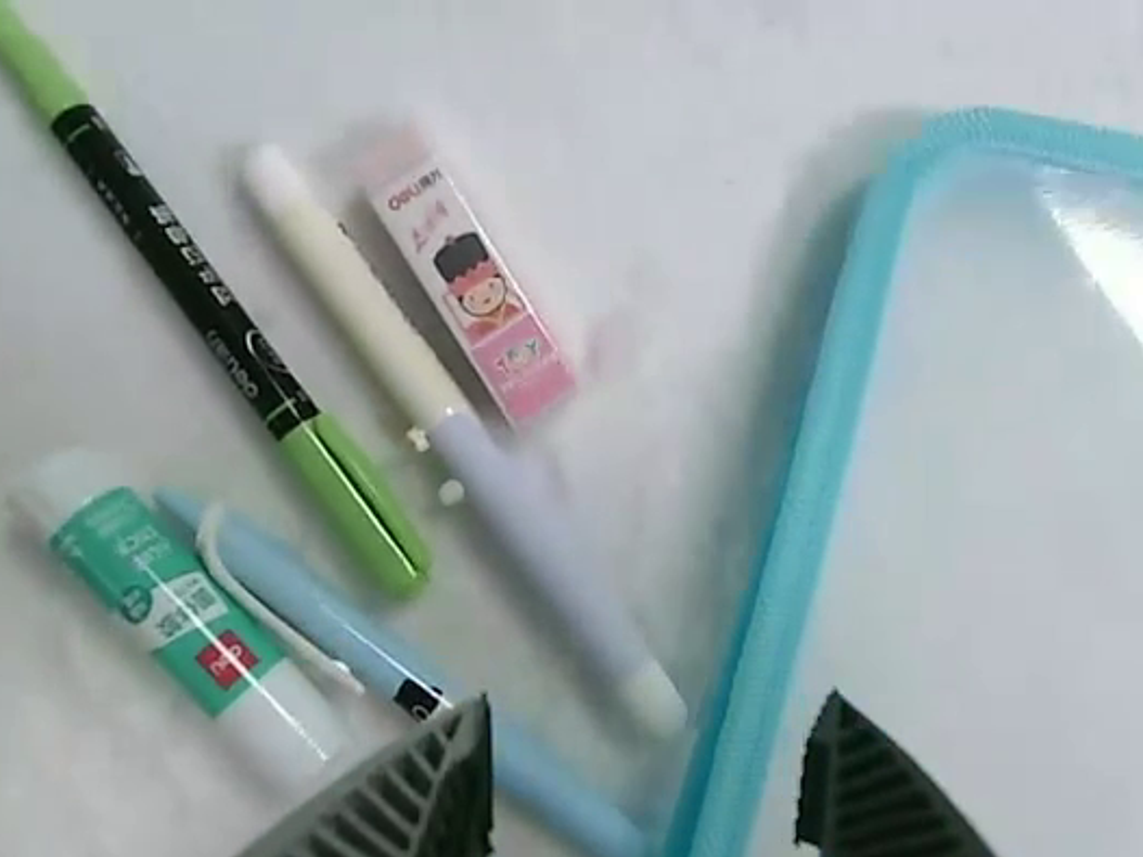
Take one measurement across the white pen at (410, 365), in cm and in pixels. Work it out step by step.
Real size ≈ 13.1 cm
Edge pixels: (254, 150), (677, 730)
Size in pixels = sqrt((677 - 254)^2 + (730 - 150)^2) = 718 px
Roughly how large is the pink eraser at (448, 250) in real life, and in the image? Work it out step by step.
Real size ≈ 5.3 cm
Edge pixels: (379, 142), (549, 409)
Size in pixels = sqrt((549 - 379)^2 + (409 - 142)^2) = 317 px
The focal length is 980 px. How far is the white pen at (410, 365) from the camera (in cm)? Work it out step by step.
Depth = focal length * real size / size in pixels = 980 * 13.1 / 718 = 17.9 cm
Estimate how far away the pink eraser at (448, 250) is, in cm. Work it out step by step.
Depth = focal length * real size / size in pixels = 980 * 5.3 / 317 = 16.4 cm
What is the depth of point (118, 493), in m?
0.179
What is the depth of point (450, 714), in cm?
12.1
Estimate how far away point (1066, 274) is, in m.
0.174
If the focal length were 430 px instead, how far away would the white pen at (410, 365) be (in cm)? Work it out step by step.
Depth = focal length * real size / size in pixels = 430 * 13.1 / 718 = 7.8 cm
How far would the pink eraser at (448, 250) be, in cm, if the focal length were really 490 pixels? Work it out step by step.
Depth = focal length * real size / size in pixels = 490 * 5.3 / 317 = 8.2 cm
